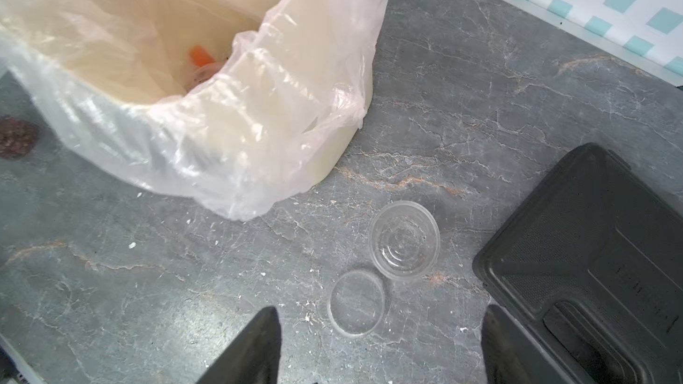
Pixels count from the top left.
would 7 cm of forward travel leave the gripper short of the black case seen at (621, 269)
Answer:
yes
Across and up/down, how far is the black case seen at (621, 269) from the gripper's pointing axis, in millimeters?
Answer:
right: 229 mm; down: 142 mm
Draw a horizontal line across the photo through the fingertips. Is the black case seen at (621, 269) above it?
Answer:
yes
